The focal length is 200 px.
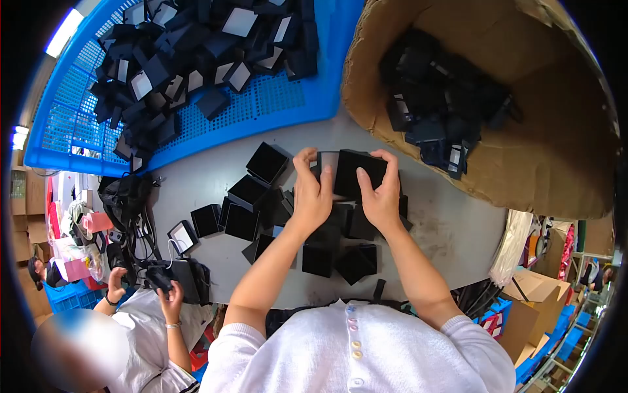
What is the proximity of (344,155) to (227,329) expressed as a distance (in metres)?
0.348

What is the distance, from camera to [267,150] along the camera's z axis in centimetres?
52.2

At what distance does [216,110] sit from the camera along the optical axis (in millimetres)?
514

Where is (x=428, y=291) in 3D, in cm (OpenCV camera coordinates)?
(20.0, 17.1, 31.6)

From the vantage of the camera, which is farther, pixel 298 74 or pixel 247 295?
pixel 298 74

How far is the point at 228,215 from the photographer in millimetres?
514

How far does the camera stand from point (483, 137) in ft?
1.980

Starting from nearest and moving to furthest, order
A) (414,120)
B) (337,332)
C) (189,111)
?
(337,332) < (414,120) < (189,111)

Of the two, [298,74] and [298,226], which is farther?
[298,74]

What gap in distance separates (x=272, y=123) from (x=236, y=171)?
17.5 cm

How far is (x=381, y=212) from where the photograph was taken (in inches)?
12.19

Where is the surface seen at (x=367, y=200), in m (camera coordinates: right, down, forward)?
(0.070, 0.001, 0.315)

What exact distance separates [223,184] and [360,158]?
436 mm

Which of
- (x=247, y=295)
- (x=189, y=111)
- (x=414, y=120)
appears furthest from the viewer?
(x=189, y=111)

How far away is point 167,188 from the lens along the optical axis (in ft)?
1.818

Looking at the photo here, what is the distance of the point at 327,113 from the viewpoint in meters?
0.549

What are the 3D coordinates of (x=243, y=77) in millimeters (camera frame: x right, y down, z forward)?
(-250, -389, 523)

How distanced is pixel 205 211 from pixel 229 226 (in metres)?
0.098

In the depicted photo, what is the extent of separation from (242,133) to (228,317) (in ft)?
1.603

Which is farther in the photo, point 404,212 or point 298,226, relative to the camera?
point 404,212

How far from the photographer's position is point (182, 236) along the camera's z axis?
0.545 metres

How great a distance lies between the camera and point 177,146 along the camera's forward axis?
1.748ft

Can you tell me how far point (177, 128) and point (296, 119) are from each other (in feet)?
1.364
